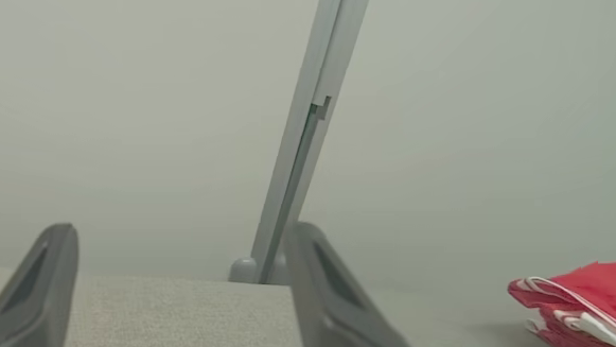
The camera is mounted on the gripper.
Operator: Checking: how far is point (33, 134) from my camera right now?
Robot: ~59 centimetres
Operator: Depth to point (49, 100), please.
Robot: ~59 centimetres
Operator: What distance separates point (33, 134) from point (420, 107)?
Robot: ~55 centimetres
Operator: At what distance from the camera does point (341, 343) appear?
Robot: ~8 centimetres
